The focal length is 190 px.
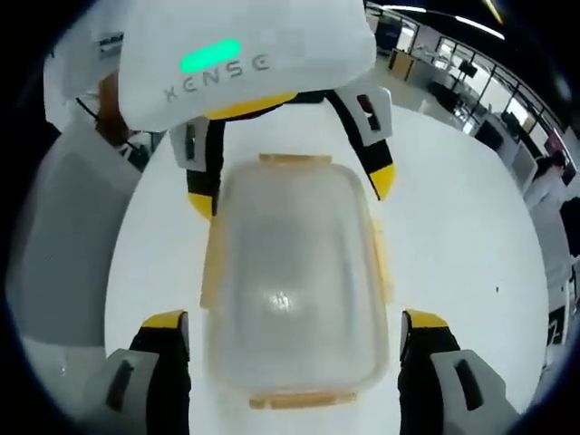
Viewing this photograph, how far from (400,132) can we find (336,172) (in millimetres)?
223

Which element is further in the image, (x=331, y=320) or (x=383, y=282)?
(x=383, y=282)

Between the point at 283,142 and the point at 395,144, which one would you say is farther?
the point at 395,144

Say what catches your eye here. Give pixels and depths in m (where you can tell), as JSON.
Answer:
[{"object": "grey mesh chair", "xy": [54, 245]}, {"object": "clear plastic food container", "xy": [294, 272]}, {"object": "person", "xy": [548, 186]}, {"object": "white round table", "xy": [453, 227], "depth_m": 0.224}]

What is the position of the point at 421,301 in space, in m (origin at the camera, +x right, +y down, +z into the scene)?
(0.148, 0.089, 0.172)

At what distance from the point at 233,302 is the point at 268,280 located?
4.0cm

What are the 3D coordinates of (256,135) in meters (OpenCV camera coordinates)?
(-0.058, -0.141, 0.280)

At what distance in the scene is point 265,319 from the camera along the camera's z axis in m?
0.158

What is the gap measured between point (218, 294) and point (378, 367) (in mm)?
176

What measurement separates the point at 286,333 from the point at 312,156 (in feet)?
0.738

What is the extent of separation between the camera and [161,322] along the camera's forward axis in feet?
0.240

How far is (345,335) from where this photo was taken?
15.4 cm

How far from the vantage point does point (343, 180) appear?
24.1 cm

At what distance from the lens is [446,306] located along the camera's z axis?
167mm

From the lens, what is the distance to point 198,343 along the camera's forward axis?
142 millimetres

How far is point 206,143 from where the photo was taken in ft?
0.346

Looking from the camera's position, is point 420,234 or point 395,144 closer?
point 420,234

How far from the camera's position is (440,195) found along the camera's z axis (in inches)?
9.94
